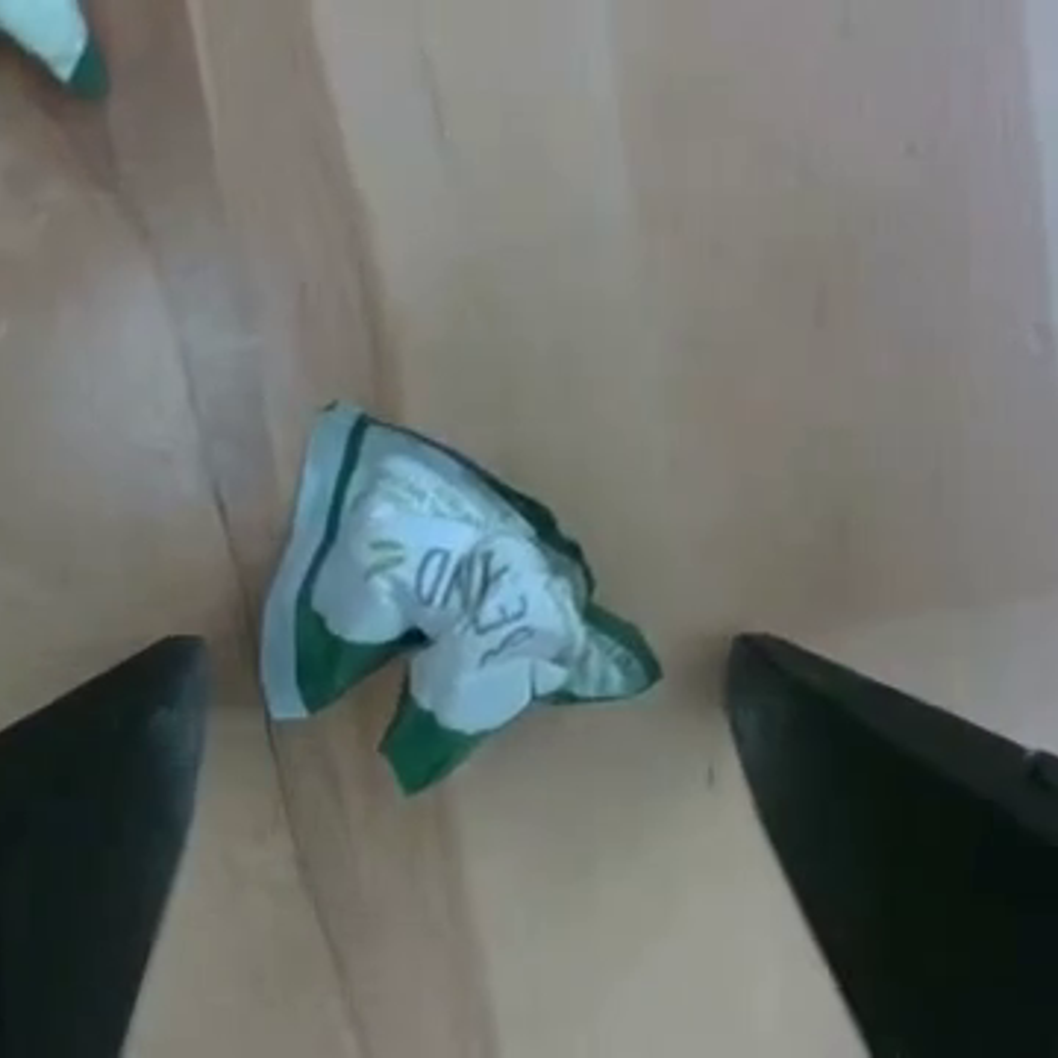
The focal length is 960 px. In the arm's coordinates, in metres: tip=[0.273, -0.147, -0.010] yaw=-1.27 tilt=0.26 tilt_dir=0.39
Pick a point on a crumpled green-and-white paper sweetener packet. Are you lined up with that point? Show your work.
Crumpled green-and-white paper sweetener packet: at (445, 598)
Where the gripper would land: (494, 692)
Gap right in the image ≈ -0.007 m
Gap up in the image ≈ 0.013 m
Image right, in the arm's axes = (cos(yaw), sin(yaw)) = (cos(-1.27), sin(-1.27)) = (0.296, -0.955)
Image up, in the arm's axes = (-sin(yaw), cos(yaw)) = (0.955, 0.296)
Move = gap right × image right + gap up × image up = -0.007 × (0.296, -0.955) + 0.013 × (0.955, 0.296) = (0.010, 0.011) m
Goal = tip + move = (0.273, -0.147) + (0.010, 0.011) = (0.283, -0.136) m
Distance to move = √(0.010² + 0.011²) = 0.015 m
Lined up (within 0.02 m)? 0.015 < 0.02, so yes
